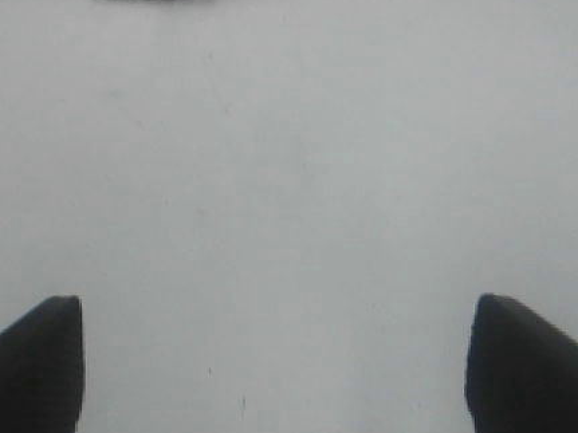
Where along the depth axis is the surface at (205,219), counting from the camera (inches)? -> 16.3 in
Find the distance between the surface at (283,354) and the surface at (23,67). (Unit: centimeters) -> 28.0 cm
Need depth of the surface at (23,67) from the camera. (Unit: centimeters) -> 47.4 cm
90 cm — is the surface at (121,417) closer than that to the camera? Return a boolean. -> true
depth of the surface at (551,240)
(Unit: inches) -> 16.2 in
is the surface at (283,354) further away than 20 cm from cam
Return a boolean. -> true
